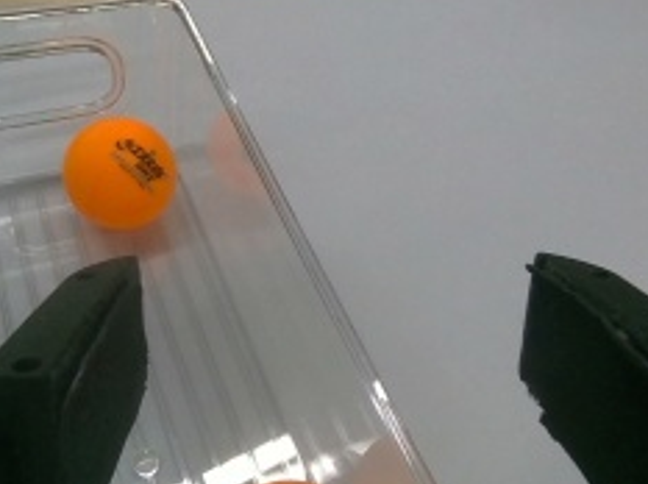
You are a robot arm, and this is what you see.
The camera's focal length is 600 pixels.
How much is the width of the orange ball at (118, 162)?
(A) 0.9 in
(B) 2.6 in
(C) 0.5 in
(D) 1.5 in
D
